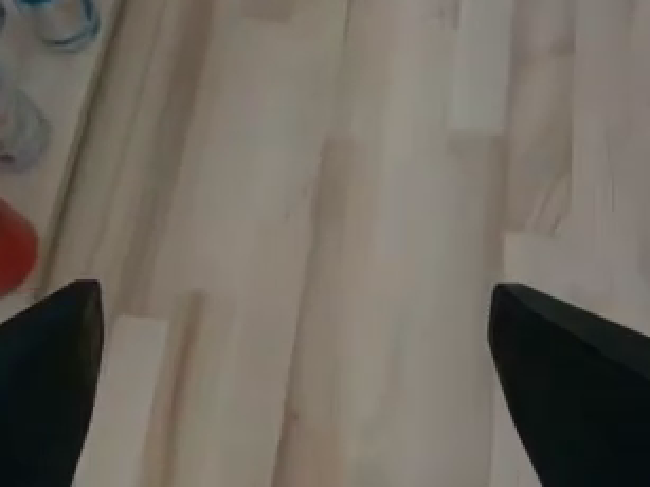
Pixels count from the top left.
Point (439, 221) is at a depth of 20.5 inches.
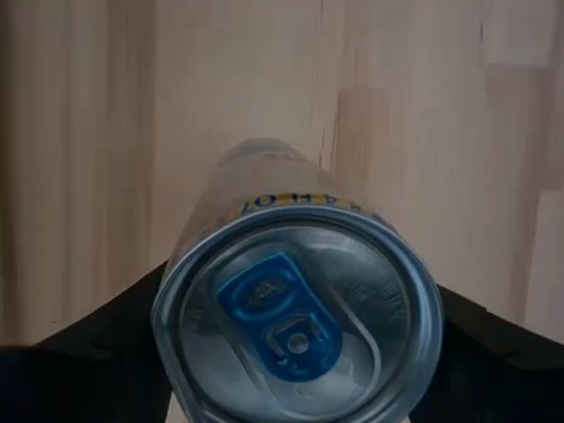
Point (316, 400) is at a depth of 2.9 inches.
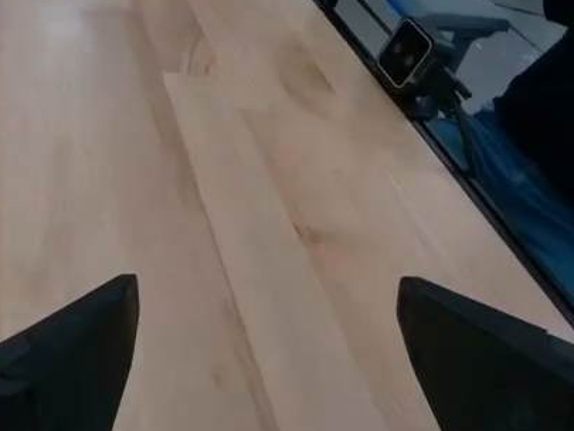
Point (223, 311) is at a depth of 7.7 inches.
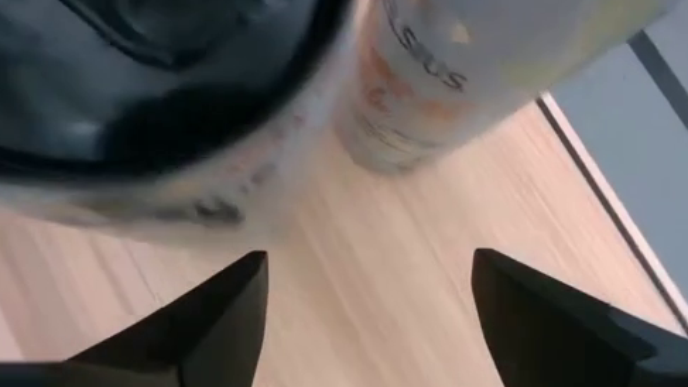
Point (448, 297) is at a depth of 8.1 inches.
